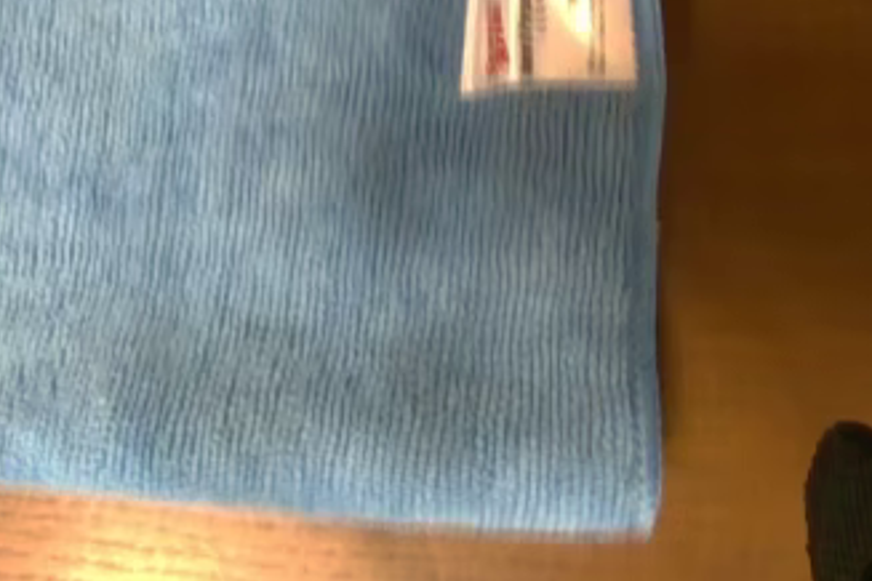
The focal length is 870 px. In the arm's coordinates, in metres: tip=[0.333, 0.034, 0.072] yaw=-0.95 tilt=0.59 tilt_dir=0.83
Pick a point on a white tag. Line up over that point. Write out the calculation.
White tag: pixel (545, 22)
Going straight down, the gripper lands at: (427, 411)
Error right in the image ~ 0.022 m
Error up in the image ~ 0.073 m
Image right, in the arm's axes = (cos(yaw), sin(yaw)) = (cos(-0.95), sin(-0.95)) = (0.582, -0.813)
Image up, in the arm's axes = (-sin(yaw), cos(yaw)) = (0.813, 0.582)
Move = error right * image right + error up * image up = 0.022 * (0.582, -0.813) + 0.073 * (0.813, 0.582) = (0.072, 0.025) m
Target = tip + move = (0.333, 0.034) + (0.072, 0.025) = (0.405, 0.059) m
Distance to move = sqrt(0.072**2 + 0.025**2) = 0.076 m
Already lined up (within 0.02 m)? 0.076 >= 0.02, so no
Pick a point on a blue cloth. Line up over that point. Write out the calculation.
Blue cloth: pixel (20, 147)
Going straight down, the gripper lands at: (427, 411)
Error right in the image ~ -0.087 m
Error up in the image ~ 0.051 m
Image right, in the arm's axes = (cos(yaw), sin(yaw)) = (cos(-0.95), sin(-0.95)) = (0.582, -0.813)
Image up, in the arm's axes = (-sin(yaw), cos(yaw)) = (0.813, 0.582)
Move = error right * image right + error up * image up = -0.087 * (0.582, -0.813) + 0.051 * (0.813, 0.582) = (-0.009, 0.100) m
Target = tip + move = (0.333, 0.034) + (-0.009, 0.100) = (0.324, 0.134) m
Distance to move = sqrt((-0.009)**2 + 0.100**2) = 0.100 m
Already lined up (within 0.02 m)? 0.100 >= 0.02, so no
